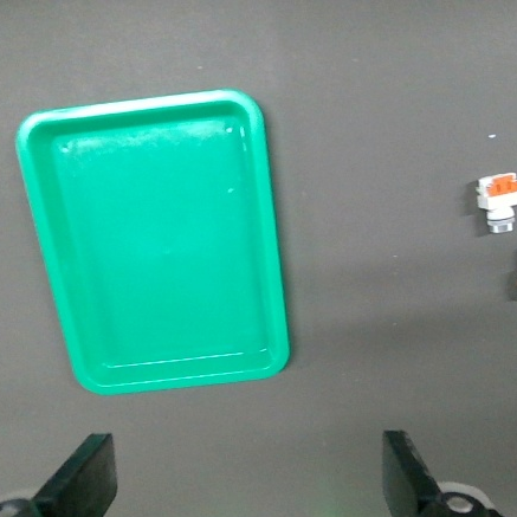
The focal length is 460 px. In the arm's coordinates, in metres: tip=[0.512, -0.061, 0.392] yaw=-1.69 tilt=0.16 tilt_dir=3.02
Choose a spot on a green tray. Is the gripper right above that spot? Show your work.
Green tray: at (150, 198)
Going straight down, the gripper lands at: (270, 265)
Gap right in the image: about -0.135 m
Gap up in the image: about 0.076 m
Image right, in the arm's axes = (cos(yaw), sin(yaw)) = (cos(-1.69), sin(-1.69)) = (-0.119, -0.993)
Image up, in the arm's axes = (-sin(yaw), cos(yaw)) = (0.993, -0.119)
Move = gap right * image right + gap up * image up = -0.135 * (-0.119, -0.993) + 0.076 * (0.993, -0.119) = (0.092, 0.125) m
Target = tip + move = (0.512, -0.061) + (0.092, 0.125) = (0.604, 0.064) m
Length of the move = sqrt(0.092^2 + 0.125^2) = 0.155 m
Lined up (within 0.02 m)? 0.155 >= 0.02, so no
